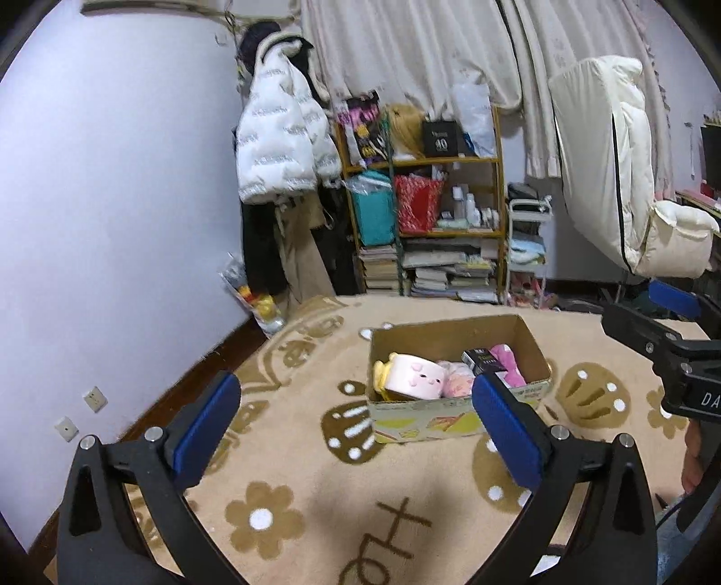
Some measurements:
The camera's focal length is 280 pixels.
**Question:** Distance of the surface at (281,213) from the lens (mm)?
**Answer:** That's 1135 mm.

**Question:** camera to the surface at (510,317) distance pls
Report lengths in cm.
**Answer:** 39.2 cm.

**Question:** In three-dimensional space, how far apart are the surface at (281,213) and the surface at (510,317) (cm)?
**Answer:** Estimated: 100.9 cm.

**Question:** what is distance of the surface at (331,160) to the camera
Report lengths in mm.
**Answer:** Depth: 1052 mm.

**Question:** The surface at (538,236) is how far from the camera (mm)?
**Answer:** About 1102 mm.

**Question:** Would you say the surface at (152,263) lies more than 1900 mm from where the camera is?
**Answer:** No

